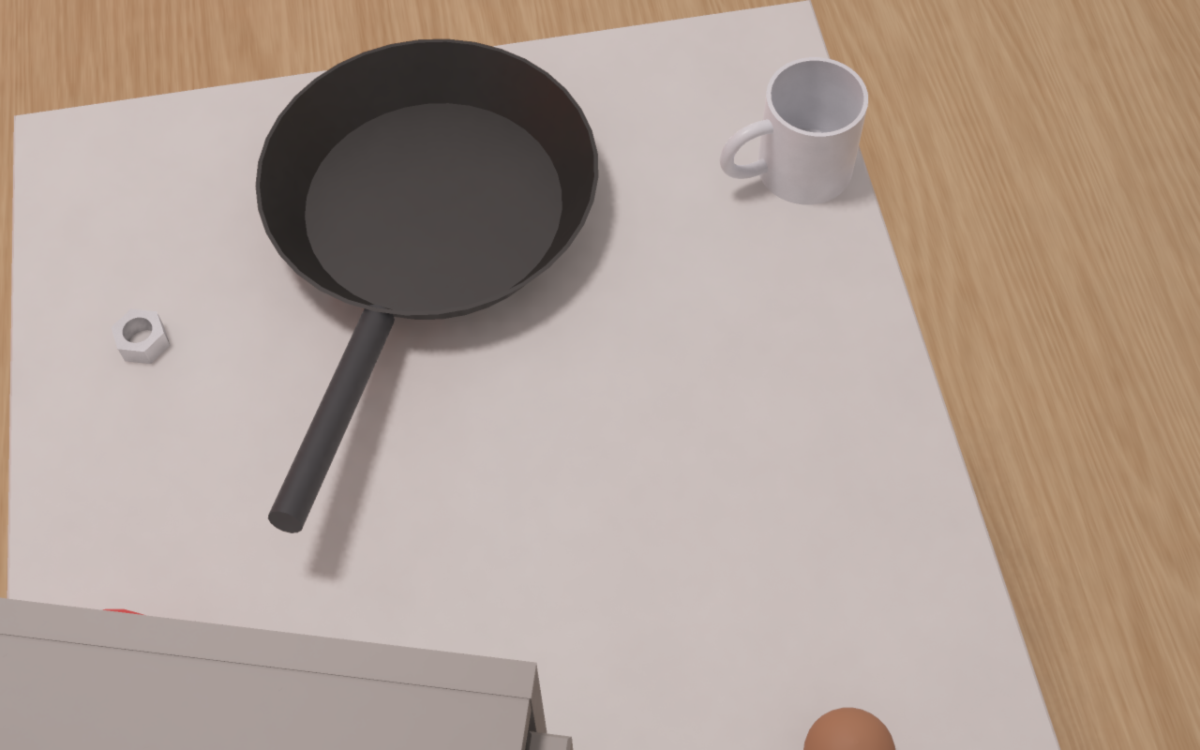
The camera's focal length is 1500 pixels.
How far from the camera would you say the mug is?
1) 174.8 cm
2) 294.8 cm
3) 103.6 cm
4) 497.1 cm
3) 103.6 cm
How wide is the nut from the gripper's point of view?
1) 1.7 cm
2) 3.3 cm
2) 3.3 cm
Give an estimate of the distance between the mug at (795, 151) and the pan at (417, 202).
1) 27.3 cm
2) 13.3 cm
1) 27.3 cm
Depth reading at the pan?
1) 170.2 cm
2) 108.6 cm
2) 108.6 cm
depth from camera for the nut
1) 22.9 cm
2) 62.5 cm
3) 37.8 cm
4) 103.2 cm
4) 103.2 cm
